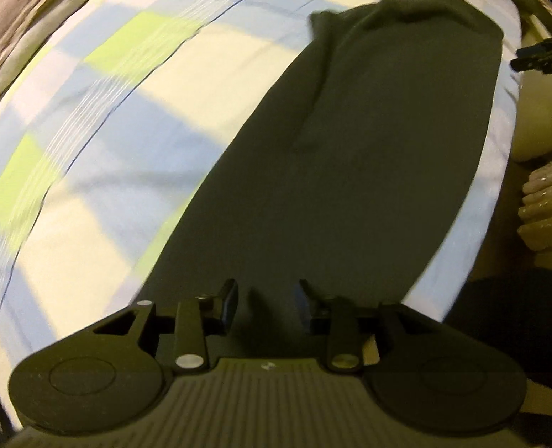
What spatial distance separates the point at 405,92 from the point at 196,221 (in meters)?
0.213

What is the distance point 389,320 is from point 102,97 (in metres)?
0.351

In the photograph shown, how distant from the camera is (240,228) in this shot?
18.3 centimetres

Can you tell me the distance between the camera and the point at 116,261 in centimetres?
20.5

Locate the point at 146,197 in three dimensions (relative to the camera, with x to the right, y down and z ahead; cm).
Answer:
(-11.4, -2.4, 21.5)

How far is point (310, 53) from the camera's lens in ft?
0.720

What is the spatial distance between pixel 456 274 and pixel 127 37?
1.598ft

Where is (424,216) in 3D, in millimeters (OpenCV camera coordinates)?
(114, -7, 182)

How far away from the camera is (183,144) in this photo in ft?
0.730

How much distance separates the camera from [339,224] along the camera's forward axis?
17.9 cm

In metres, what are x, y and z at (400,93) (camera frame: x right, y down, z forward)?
(0.112, -0.118, 0.200)

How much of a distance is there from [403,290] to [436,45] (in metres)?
0.280

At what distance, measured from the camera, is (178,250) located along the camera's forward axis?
19.5 cm

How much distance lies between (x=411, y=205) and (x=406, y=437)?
0.572ft

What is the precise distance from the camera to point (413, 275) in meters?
0.185

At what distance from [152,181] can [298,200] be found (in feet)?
0.433

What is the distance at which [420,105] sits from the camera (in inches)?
7.71

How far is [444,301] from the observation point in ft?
0.606
